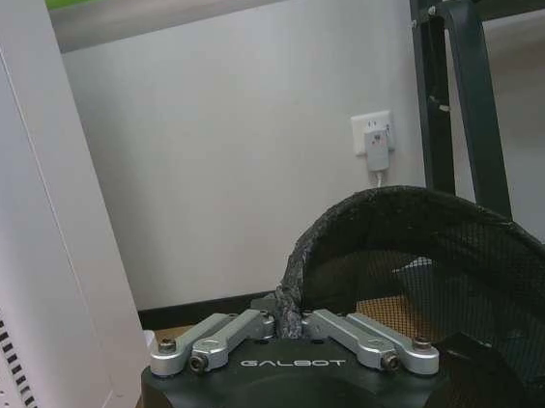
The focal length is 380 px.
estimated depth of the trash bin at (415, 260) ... 284 mm
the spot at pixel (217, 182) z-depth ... 866 mm
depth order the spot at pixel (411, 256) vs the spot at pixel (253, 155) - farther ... the spot at pixel (253, 155)
